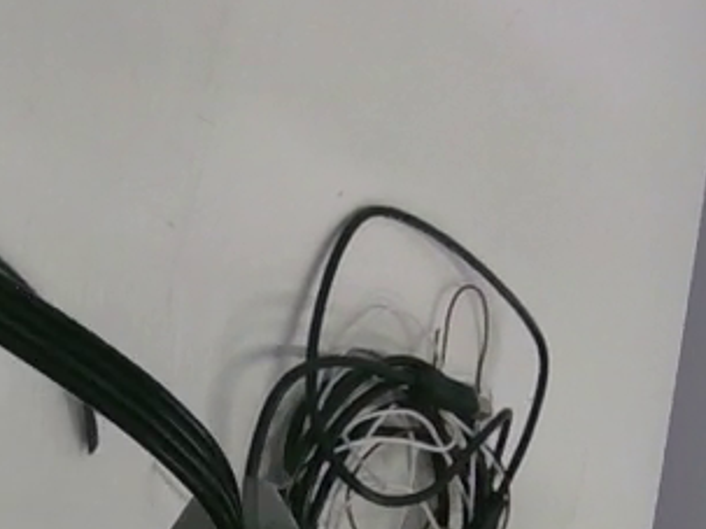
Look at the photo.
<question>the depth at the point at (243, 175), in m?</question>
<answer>About 0.377 meters.</answer>
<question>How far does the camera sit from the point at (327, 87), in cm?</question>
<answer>About 41.6 centimeters.</answer>
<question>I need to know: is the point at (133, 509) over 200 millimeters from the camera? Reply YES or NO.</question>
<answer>YES.</answer>
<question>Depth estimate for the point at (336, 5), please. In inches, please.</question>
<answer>About 16.6 inches.</answer>
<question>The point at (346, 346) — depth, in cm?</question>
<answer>About 42.8 centimeters.</answer>
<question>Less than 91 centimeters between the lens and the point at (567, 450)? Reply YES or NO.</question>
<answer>YES.</answer>
